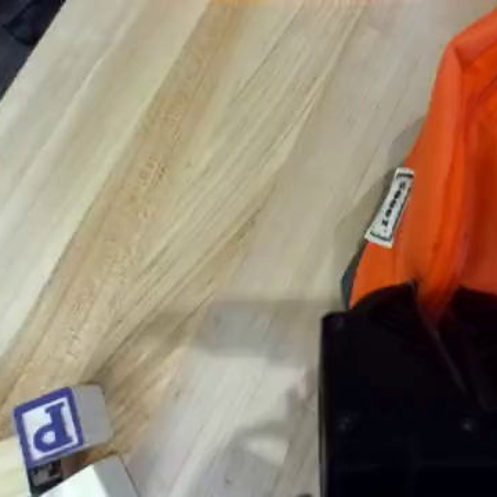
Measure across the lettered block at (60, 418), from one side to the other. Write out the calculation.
Physical size ≈ 3.0 cm
Edge pixels: (52, 392), (72, 453)
Size in the image = √((72 - 52)² + (453 - 392)²) = 64 px
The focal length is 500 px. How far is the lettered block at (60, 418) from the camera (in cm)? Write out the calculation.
Distance from the camera = focal length × physical size / size in the image = 500 × 3.0 / 64 = 23.4 cm
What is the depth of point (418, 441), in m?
0.096
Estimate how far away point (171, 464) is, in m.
0.257
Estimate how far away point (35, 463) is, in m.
0.231
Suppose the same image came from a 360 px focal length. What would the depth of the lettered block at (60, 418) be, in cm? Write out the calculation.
Distance from the camera = focal length × physical size / size in the image = 360 × 3.0 / 64 = 16.9 cm
